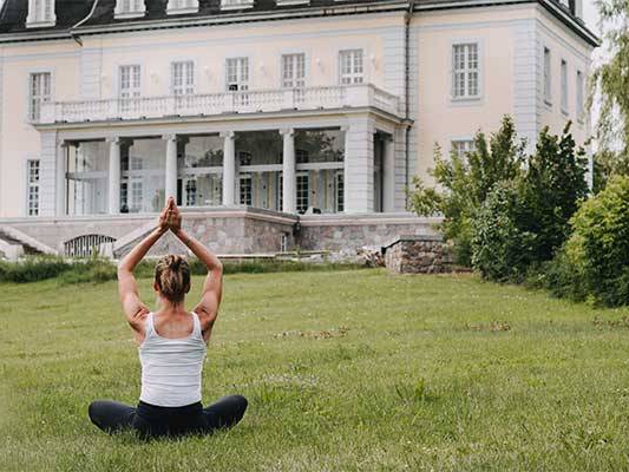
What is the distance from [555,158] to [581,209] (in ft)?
11.7

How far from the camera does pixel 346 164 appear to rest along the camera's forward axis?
140 ft

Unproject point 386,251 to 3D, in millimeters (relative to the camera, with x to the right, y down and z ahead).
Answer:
(1884, 417, 31584)

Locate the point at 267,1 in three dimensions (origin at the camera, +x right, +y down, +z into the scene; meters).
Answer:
(-1.85, -9.19, 47.39)

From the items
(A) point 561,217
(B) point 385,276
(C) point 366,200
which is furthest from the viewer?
(C) point 366,200

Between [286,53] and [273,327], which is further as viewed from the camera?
[286,53]

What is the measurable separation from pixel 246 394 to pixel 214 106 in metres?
35.5

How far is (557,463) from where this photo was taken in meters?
6.33

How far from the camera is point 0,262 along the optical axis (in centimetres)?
3004

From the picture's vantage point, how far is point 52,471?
6347 mm

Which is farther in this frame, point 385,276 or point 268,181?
point 268,181

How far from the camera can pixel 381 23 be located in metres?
45.0

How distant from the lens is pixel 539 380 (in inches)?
379

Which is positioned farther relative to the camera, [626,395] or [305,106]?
[305,106]

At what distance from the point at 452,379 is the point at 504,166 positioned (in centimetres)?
2015

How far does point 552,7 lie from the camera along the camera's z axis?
45109 mm

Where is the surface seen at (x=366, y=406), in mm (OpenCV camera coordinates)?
(368, 1210, 8561)

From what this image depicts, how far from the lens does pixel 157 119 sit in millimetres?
44688

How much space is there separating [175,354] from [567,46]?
140 feet

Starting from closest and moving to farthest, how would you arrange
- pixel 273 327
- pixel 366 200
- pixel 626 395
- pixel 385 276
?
pixel 626 395 < pixel 273 327 < pixel 385 276 < pixel 366 200

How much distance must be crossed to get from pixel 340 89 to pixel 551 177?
2054 cm

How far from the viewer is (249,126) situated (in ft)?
143

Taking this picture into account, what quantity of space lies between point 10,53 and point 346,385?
44.2 metres
